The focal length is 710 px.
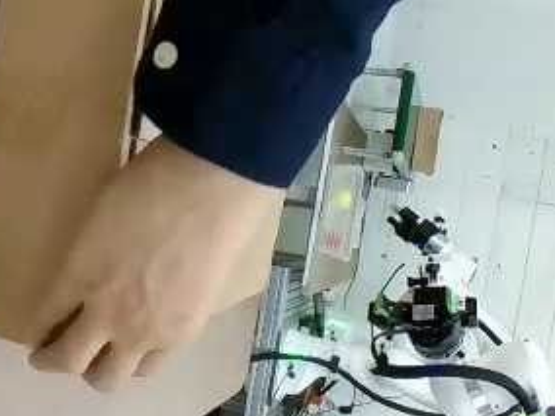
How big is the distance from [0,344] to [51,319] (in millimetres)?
122

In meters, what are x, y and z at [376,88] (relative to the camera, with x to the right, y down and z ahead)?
(0.333, -0.401, 2.351)

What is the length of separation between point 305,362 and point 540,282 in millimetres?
1885

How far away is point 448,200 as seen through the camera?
3.50m

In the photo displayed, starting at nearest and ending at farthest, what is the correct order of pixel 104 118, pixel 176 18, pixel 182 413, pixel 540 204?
pixel 176 18, pixel 104 118, pixel 182 413, pixel 540 204

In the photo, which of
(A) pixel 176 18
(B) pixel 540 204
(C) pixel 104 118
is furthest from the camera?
(B) pixel 540 204

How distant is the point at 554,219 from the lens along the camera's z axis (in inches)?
133.31

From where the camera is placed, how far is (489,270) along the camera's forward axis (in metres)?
3.46

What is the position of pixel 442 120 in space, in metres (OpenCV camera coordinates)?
(0.830, -0.443, 3.483)

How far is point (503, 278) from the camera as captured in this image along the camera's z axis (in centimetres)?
345.1

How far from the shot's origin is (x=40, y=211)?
1.246 ft

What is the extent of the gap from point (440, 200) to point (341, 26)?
3.30 metres

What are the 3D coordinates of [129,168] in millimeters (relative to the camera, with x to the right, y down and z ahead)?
(-71, -19, 335)

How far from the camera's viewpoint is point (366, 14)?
311 millimetres

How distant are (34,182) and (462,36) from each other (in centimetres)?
334.0

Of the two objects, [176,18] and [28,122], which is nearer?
[176,18]

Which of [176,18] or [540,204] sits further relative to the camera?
[540,204]

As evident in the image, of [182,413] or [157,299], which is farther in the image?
[182,413]

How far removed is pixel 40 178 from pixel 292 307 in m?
1.78

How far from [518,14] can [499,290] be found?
138.7cm

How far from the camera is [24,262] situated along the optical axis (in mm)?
384

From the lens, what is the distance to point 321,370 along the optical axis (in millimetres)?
2043

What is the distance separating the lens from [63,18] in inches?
14.73
